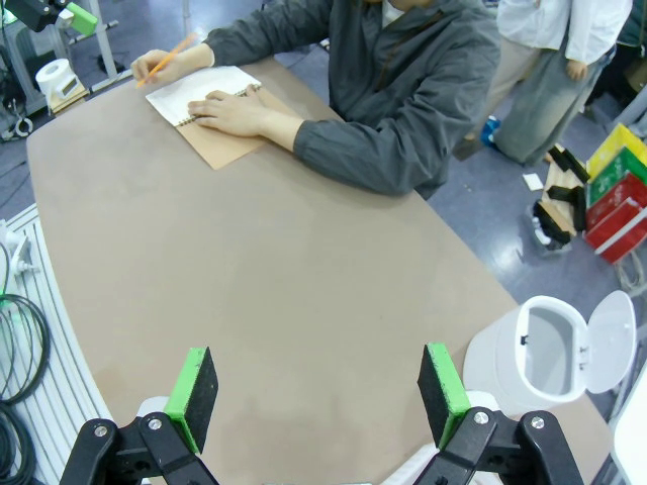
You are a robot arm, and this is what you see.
Which of these is closer to the viewer: the point at [588, 116] or the point at [404, 140]?
The point at [404, 140]
How far does the point at [35, 148] sit from the point at [11, 270]? I need it in millimeters.
263 mm
What distance is the point at [11, 270] from the camera at? I need it in millimeters.
570 mm
Give me the range from the camera to the point at [35, 148]. I need it in millimeters.
578 mm
Does the camera see the point at [380, 381] at a greater distance than the point at [536, 163]? Reply YES or NO.
NO
Please report the distance between the lens and the point at [432, 74]. I need it in millimeters.
548 mm
Calculate the distance from the point at [432, 74] to the point at [588, 116]. I need it in millimeters.
3397 mm
